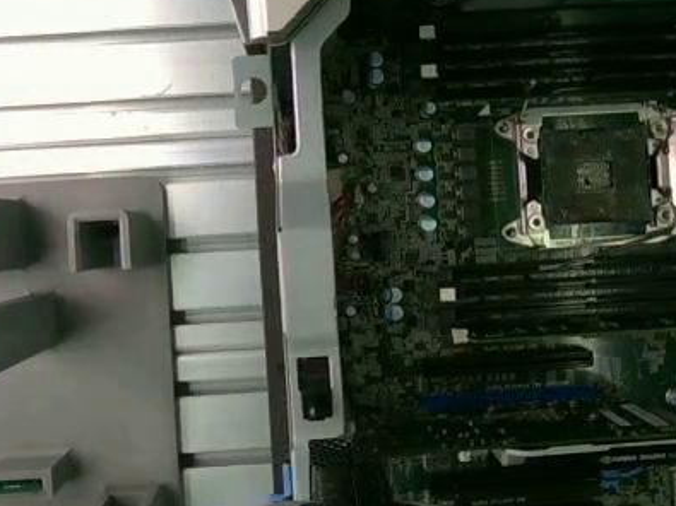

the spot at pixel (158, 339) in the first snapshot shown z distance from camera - 37.3 centimetres
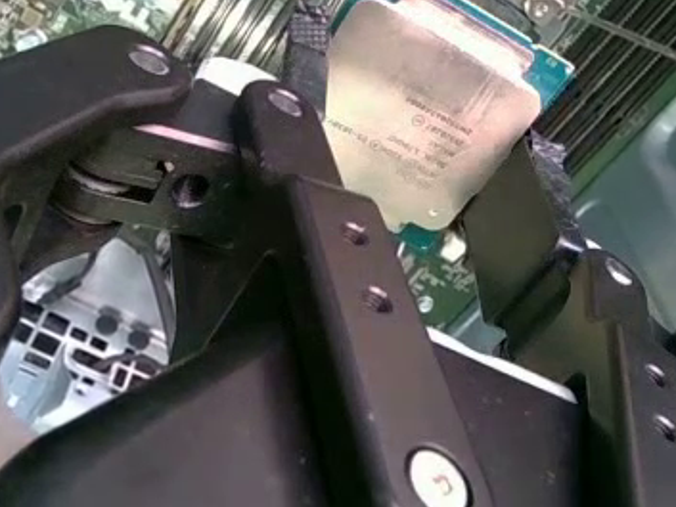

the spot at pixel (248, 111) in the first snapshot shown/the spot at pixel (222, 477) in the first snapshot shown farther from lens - The spot at pixel (222, 477) in the first snapshot shown
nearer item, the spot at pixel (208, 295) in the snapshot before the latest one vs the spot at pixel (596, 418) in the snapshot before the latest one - The spot at pixel (596, 418) in the snapshot before the latest one
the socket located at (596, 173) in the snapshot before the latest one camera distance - 36.4 centimetres
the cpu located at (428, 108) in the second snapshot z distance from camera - 14.3 centimetres
